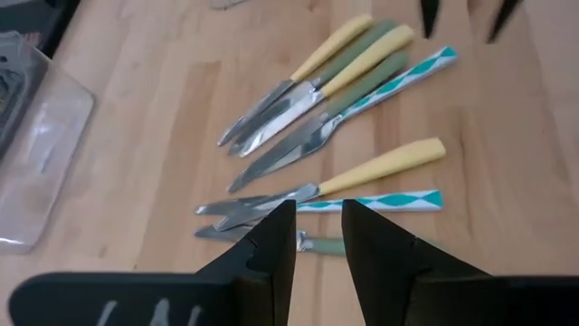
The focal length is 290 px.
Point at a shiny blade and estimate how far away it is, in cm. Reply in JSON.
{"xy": [266, 100], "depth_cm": 32.5}
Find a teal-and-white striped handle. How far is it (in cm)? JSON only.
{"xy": [443, 58], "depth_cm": 27.4}
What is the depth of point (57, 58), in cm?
50.7
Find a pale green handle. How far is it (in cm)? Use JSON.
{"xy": [383, 27], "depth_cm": 31.0}
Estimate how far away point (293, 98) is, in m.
0.31
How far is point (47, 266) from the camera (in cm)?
33.3
